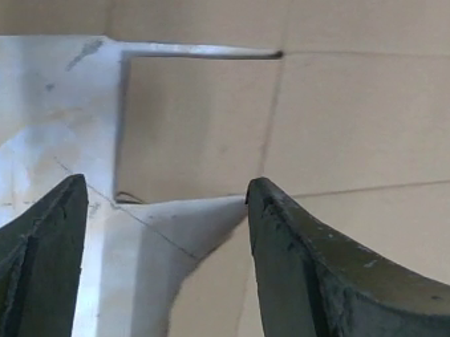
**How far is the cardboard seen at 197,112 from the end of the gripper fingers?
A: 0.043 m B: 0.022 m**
A: 0.043 m

